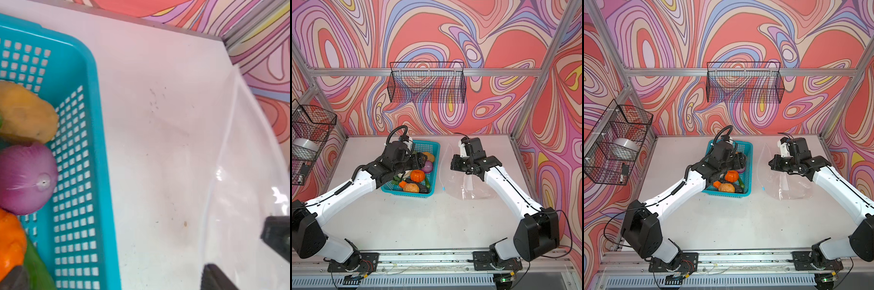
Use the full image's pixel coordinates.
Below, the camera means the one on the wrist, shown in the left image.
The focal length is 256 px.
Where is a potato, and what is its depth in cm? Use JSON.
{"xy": [24, 113], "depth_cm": 28.3}
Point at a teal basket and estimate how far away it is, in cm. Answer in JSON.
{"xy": [90, 69], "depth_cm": 29.3}
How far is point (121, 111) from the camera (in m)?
0.434
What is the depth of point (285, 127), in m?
0.627
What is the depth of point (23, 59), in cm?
29.5
